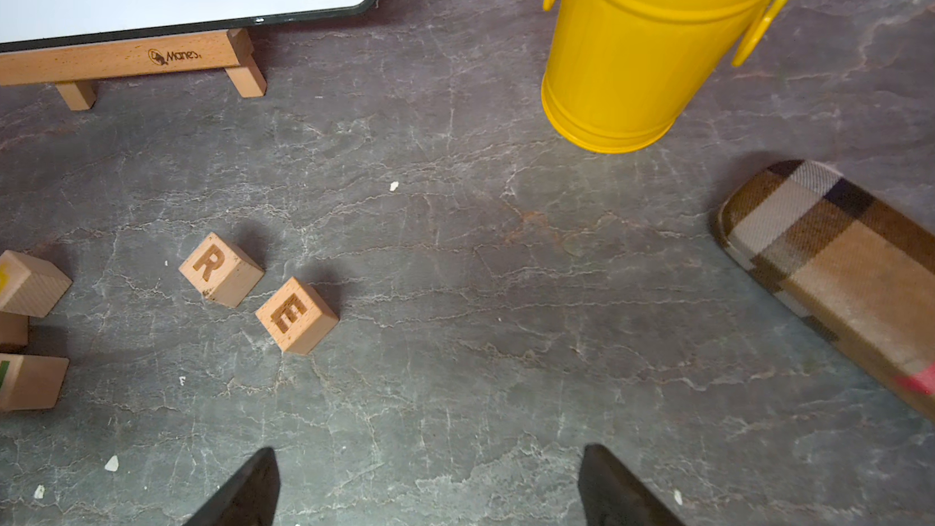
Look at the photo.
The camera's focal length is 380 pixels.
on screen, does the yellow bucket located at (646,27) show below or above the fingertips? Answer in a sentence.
The yellow bucket located at (646,27) appears above the fingertips in the frame.
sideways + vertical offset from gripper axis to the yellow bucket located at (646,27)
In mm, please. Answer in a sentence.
The sideways and vertical offset from the gripper's axis to the yellow bucket located at (646,27) is 98 millimetres to the right and 98 millimetres up.
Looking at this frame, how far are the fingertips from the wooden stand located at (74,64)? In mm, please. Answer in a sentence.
Right now, the wooden stand located at (74,64) is 348 millimetres from the gripper tips.
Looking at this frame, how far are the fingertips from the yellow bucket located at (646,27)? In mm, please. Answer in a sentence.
Right now, the yellow bucket is 192 millimetres from the gripper tips.
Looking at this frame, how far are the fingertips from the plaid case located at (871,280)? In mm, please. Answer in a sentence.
Right now, the plaid case is 233 millimetres from the gripper tips.
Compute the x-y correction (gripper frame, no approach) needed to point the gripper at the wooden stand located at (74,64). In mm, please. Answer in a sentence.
To line the gripper up with the wooden stand located at (74,64) in its own frame, it should move 249 millimetres to the left and 83 millimetres up.
